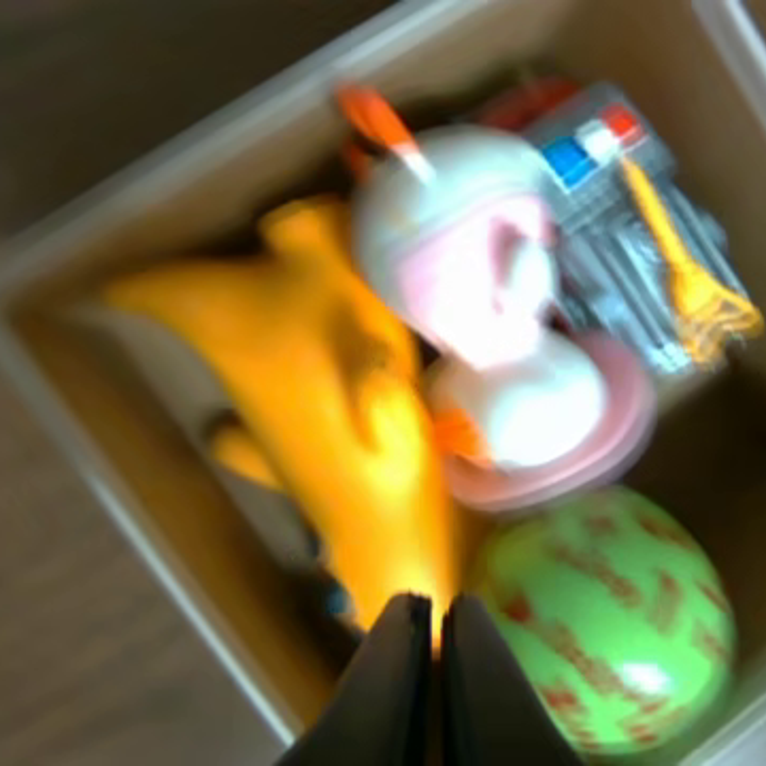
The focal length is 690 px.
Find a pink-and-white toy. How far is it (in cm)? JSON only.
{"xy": [539, 394], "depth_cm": 18.8}
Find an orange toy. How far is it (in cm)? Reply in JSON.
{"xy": [303, 343], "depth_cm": 18.7}
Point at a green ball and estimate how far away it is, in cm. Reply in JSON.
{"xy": [596, 575], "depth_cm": 16.7}
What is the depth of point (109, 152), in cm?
24.7
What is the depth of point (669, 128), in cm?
21.7
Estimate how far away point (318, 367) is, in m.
0.187
